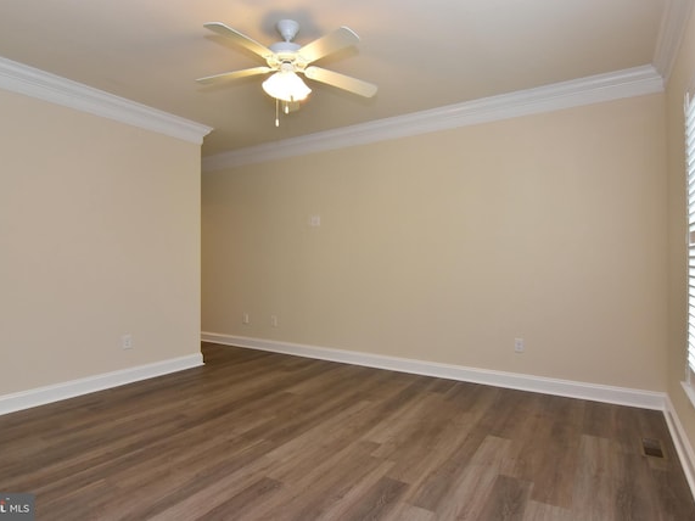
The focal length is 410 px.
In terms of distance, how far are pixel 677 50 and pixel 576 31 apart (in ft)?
2.04

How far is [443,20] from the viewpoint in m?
2.51

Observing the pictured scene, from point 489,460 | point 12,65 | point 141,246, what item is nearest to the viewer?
point 489,460

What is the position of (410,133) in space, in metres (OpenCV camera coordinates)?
(0.65, -1.30, 4.25)

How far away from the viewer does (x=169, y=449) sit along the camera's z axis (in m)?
2.48

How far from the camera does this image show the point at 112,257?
375 centimetres

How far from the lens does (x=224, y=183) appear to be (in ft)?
18.5

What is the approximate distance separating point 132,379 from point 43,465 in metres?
1.64

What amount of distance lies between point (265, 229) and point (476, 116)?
2823 mm

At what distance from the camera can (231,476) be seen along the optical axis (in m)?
2.17

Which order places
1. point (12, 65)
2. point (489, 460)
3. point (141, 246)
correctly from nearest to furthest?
1. point (489, 460)
2. point (12, 65)
3. point (141, 246)

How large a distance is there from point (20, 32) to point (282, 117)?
216cm

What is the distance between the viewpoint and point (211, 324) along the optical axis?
19.1 feet

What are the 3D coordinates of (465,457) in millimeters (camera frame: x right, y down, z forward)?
(687, 1147, 2428)

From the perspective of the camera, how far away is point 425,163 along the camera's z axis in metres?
4.18

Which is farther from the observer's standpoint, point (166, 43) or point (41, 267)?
point (41, 267)

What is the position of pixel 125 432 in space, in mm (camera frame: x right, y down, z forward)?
(-1476, 1147, 2727)

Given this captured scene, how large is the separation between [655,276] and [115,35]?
13.9 feet

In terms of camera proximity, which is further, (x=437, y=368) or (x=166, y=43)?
(x=437, y=368)

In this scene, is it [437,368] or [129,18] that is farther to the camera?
[437,368]

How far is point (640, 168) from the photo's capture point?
3262 millimetres

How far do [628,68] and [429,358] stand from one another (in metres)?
2.93

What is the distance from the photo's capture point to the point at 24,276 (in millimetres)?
3149
